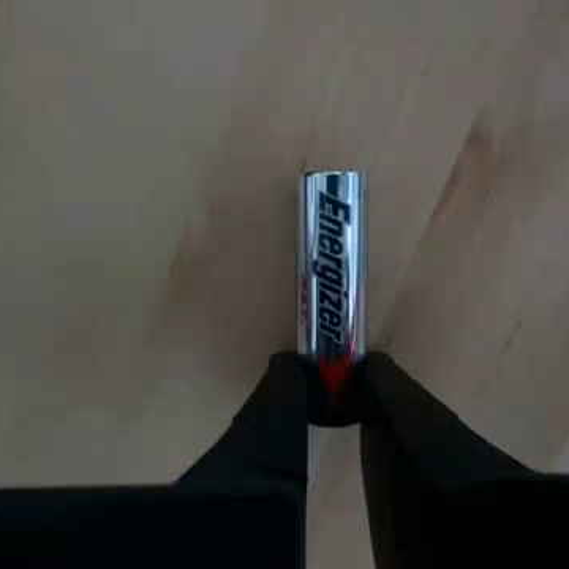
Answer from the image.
The physical width of the slim silver battery comes out to 1.1 centimeters.
Measured end to end, the slim silver battery is approximately 3.8 centimeters.
The z-distance from the camera to the slim silver battery is 8.7 centimeters.
